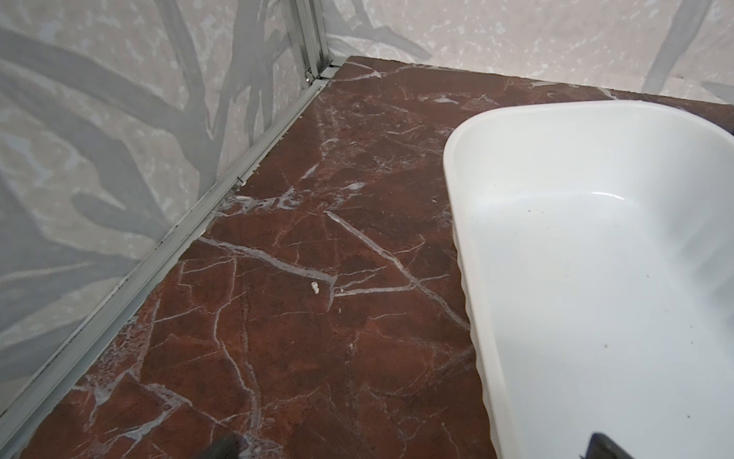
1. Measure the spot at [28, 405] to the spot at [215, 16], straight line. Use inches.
My estimate is 12.5 in.
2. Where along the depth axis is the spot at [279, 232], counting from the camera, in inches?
Close to 10.1 in.
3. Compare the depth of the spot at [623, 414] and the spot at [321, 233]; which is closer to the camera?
Pretty sure it's the spot at [623, 414].
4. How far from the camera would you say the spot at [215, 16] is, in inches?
It's roughly 13.9 in from the lens.
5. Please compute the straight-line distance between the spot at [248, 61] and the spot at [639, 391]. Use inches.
About 16.8 in.
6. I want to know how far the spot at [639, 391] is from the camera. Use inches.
I'd estimate 5.9 in.
